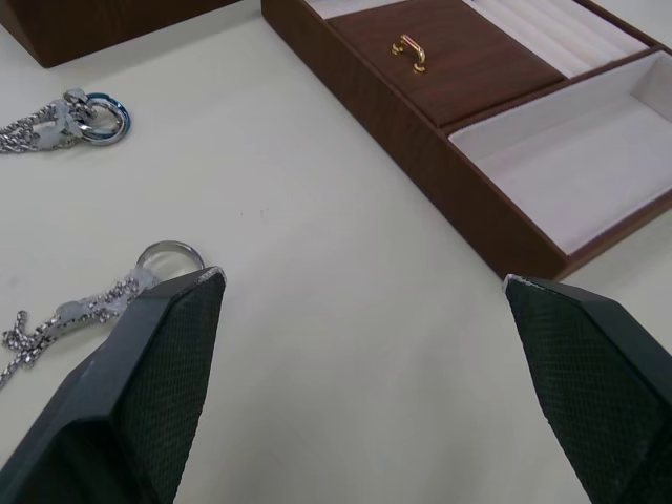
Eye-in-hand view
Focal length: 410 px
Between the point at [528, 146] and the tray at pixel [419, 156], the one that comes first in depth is the tray at pixel [419, 156].
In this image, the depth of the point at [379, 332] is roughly 13.4 cm.
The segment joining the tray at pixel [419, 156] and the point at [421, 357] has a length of 7.7 cm.
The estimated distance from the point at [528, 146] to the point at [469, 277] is 8.4 cm.
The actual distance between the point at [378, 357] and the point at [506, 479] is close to 4.7 cm.
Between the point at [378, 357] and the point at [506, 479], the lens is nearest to the point at [506, 479].
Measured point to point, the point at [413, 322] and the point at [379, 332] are 1.2 cm apart.
